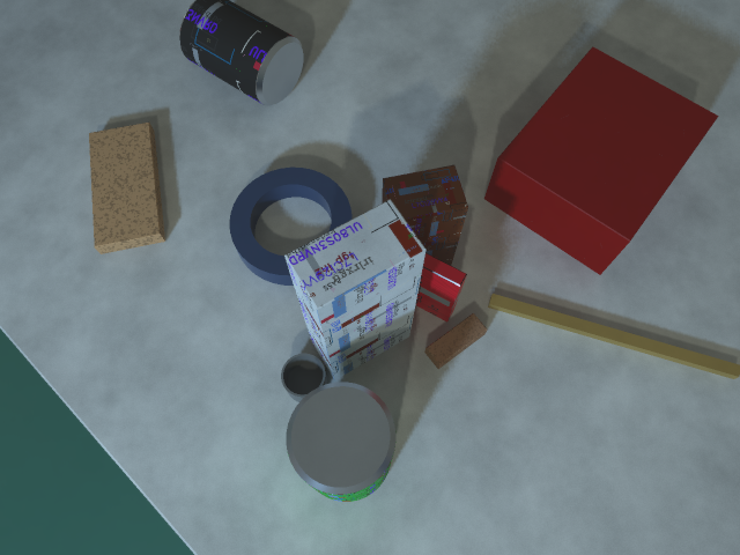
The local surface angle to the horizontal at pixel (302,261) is 0°.
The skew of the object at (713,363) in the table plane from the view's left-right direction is 18°.
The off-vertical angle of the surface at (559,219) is 0°.
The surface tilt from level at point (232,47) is 36°.
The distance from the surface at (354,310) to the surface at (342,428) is 8 cm.
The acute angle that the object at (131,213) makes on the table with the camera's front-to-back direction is 12°.
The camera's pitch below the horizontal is 67°.
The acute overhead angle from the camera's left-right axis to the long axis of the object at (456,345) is 36°.
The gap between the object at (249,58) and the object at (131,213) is 8 cm.
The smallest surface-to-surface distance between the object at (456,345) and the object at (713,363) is 2 cm.
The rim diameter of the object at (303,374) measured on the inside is 3 cm.
